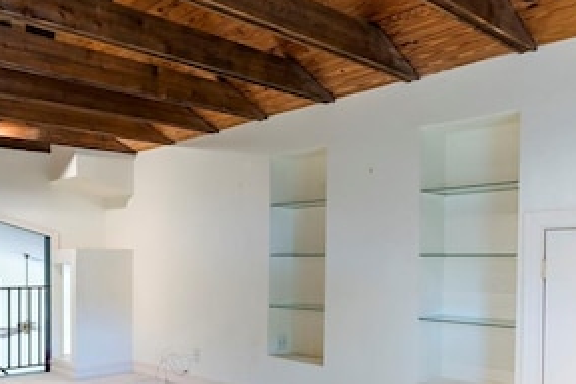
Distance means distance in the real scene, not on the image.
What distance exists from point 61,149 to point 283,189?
267cm

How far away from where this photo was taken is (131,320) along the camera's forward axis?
6539 mm

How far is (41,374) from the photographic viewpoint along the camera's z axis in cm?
617

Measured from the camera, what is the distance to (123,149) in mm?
6551

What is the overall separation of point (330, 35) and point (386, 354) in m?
2.25

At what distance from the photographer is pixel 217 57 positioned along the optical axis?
3798 millimetres

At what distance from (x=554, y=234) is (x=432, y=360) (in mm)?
1223

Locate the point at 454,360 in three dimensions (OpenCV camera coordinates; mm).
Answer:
(1160, 1224, 4365)

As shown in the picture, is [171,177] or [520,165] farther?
[171,177]

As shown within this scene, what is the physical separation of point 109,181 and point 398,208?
11.3 ft

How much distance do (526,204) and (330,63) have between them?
5.21 feet

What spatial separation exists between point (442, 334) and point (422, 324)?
0.92 feet

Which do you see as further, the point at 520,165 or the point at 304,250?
the point at 304,250

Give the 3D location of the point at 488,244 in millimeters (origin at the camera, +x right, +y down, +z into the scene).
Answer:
(1334, 386, 4332)

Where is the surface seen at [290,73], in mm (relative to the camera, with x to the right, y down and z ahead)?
(-21, -816, 4391)

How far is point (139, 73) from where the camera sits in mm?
4252

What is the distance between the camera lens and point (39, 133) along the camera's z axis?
5880mm

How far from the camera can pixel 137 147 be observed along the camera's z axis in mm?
6578

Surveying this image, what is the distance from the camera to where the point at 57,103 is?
4.32 meters

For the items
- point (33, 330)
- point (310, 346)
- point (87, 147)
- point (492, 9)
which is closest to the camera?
point (492, 9)

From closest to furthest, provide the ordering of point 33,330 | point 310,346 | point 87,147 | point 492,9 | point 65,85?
point 492,9
point 65,85
point 310,346
point 87,147
point 33,330

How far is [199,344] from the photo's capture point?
18.8 ft

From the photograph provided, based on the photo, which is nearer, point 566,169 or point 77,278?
point 566,169
